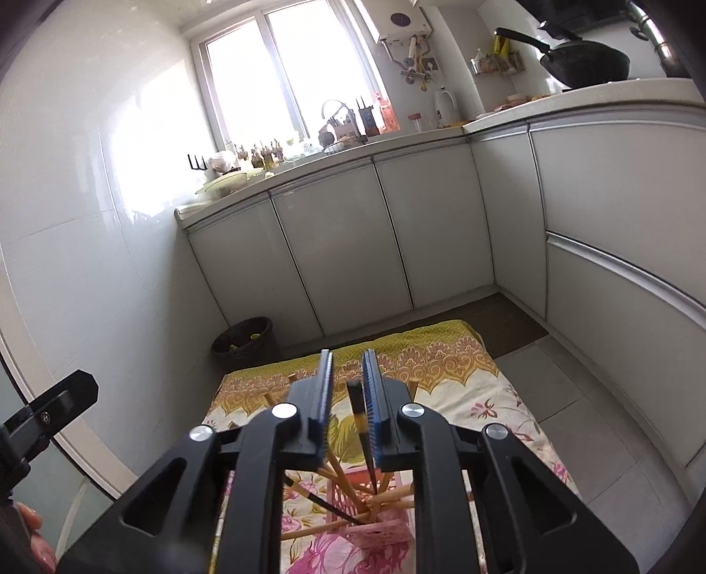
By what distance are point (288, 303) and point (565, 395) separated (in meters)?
1.067

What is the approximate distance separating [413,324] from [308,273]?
1.629 feet

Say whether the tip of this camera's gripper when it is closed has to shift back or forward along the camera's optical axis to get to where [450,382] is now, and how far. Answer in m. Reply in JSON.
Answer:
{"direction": "forward", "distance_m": 0.301}

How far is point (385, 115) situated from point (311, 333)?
4.120ft

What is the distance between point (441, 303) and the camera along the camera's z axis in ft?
3.760

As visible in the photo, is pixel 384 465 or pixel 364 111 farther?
pixel 364 111

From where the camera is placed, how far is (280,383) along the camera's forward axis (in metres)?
0.563

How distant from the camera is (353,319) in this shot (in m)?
1.150

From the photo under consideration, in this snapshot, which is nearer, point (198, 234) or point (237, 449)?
point (237, 449)

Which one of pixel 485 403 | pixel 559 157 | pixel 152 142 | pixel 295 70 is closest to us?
pixel 485 403

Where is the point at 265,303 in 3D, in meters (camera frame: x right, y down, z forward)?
(-0.344, 0.048, 1.104)

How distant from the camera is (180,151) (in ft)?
3.310

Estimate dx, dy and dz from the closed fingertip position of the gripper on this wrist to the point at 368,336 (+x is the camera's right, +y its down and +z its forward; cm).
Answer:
(8.8, 15.7, 105.6)

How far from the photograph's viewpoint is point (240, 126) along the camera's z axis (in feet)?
4.578

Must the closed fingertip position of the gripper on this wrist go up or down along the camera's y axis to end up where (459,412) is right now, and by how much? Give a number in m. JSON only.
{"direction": "down", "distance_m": 0.150}

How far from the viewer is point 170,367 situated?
2.264ft

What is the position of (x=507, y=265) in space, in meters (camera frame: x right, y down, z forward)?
(0.640, -0.106, 0.959)

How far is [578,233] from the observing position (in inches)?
19.47

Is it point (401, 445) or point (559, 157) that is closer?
point (401, 445)

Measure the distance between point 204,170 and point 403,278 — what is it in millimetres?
1202

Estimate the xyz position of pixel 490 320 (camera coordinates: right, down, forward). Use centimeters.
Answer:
(59.2, 12.0, 102.3)

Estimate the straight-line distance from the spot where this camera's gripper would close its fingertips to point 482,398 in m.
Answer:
0.350

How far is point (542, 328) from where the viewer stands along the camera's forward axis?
84.6 cm

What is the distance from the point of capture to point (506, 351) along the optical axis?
83.5 centimetres

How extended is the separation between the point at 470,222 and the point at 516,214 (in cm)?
24.4

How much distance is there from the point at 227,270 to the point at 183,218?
0.293m

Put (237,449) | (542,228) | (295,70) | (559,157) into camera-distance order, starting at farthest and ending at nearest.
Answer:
(295,70) > (542,228) > (559,157) > (237,449)
